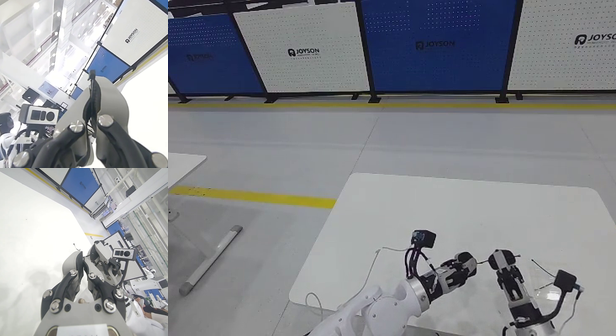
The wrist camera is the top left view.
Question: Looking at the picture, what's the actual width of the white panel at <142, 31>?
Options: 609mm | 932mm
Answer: 932mm

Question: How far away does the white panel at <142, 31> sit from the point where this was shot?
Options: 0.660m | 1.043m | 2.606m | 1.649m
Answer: 2.606m

